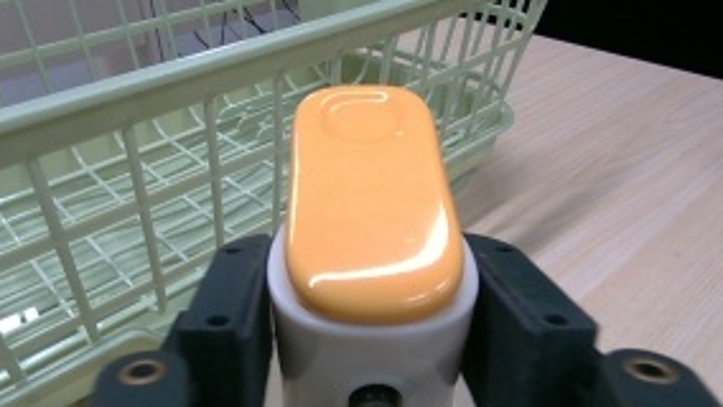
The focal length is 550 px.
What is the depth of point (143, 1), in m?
1.61
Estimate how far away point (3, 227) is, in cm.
31.6
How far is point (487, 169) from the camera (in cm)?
40.8
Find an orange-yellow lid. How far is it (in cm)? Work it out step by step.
Pixel: (375, 240)
Endpoints: (288, 204), (451, 204)
Size in the image = 451 − 288 = 163 px
True size ≈ 2.6 cm
Depth = focal length × true size ÷ size in the image = 550 × 2.6 ÷ 163 = 8.8 cm
